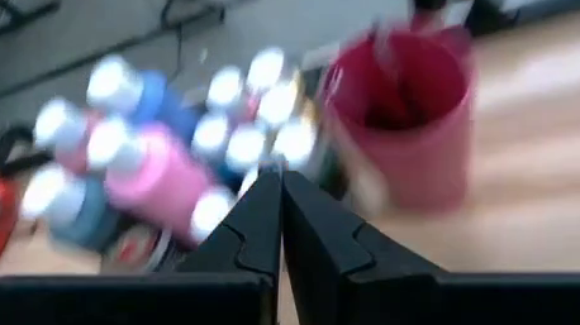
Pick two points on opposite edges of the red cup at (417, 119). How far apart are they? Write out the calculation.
Actual size ~ 6.8 cm
Endpoints: (329, 119), (470, 119)
Apparent size = 470 - 329 = 141 px
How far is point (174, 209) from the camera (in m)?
0.259
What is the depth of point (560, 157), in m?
0.274
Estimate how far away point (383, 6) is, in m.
1.527
